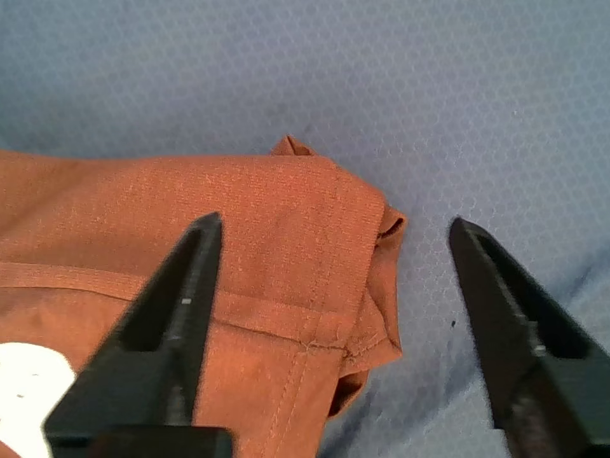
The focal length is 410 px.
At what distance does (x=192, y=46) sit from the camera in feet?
0.732

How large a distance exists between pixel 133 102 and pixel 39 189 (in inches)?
2.69

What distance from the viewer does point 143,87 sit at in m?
0.225

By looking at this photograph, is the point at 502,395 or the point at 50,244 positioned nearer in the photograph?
the point at 502,395

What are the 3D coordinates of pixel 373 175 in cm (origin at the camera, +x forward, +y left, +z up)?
(22.2, -3.7, 2.9)

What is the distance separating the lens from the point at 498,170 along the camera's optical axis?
21.9cm

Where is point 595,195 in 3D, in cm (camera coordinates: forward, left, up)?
(21.6, -15.6, 1.8)

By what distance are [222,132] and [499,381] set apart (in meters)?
0.186

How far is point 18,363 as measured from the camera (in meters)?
0.188

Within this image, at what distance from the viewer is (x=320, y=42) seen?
220 millimetres

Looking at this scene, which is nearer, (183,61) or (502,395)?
(502,395)

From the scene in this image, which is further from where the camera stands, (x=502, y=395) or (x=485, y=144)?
(x=485, y=144)

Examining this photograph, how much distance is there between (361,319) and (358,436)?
83 millimetres

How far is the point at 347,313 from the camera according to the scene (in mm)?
186

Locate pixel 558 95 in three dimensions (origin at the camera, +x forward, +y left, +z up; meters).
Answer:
(0.215, -0.135, 0.071)

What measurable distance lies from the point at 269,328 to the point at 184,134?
0.118 m

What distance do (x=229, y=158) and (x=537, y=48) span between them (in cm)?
17.2

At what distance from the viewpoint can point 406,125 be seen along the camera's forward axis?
220 millimetres

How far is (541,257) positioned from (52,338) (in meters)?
0.250

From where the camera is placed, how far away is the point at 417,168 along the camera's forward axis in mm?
221

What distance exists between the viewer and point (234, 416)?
0.185m
